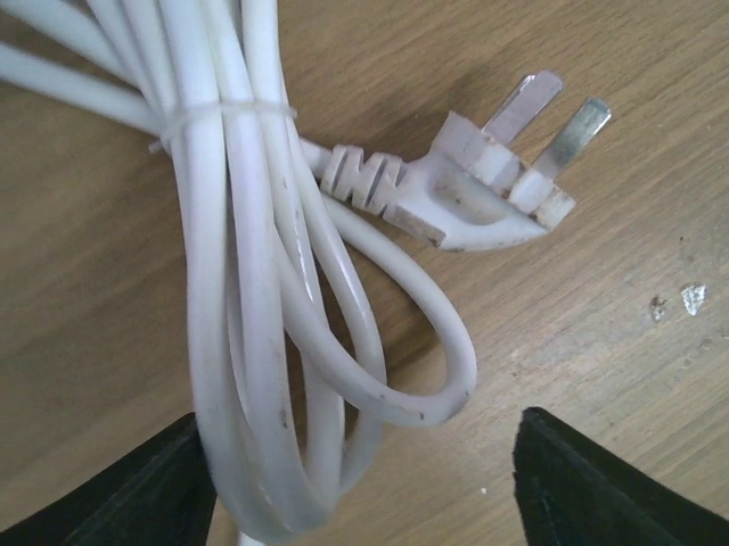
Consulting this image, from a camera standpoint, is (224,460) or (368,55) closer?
(224,460)

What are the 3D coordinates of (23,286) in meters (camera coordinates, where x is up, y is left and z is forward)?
(-0.002, 0.086, 0.112)

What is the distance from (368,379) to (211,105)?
0.061m

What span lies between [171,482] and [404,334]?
0.233ft

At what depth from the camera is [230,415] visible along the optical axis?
7.9 centimetres

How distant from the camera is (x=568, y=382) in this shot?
0.129 metres

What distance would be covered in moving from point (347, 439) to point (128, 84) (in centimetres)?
10.7

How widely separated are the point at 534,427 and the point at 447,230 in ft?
0.148

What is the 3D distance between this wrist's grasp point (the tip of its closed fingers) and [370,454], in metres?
0.020

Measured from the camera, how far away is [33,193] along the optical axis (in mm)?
110

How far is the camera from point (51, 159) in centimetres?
11.0

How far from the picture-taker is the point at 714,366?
0.133m

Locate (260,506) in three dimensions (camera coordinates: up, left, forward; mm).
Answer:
(-42, 19, 81)

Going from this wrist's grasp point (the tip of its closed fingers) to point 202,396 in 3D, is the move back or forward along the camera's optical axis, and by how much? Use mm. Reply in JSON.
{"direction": "back", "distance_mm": 17}

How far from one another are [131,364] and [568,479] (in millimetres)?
105

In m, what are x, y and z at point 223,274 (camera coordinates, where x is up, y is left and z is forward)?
(0.001, 0.025, 0.082)

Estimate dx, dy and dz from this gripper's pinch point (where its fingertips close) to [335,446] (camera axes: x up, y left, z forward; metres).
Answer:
(-0.003, 0.007, 0.003)

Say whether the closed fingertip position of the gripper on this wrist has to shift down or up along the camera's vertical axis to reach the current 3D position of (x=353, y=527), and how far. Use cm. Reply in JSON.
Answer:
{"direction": "down", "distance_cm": 3.8}

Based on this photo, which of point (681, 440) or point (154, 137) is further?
point (681, 440)

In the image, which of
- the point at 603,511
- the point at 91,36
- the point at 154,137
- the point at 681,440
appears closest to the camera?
the point at 603,511

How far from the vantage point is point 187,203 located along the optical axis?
0.083 metres

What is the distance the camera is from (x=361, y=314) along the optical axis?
0.112 metres

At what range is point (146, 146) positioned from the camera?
111 mm

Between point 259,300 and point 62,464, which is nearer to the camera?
point 259,300

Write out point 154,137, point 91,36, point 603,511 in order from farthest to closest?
point 154,137 → point 91,36 → point 603,511

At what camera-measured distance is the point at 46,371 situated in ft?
0.377

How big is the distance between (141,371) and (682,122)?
163mm
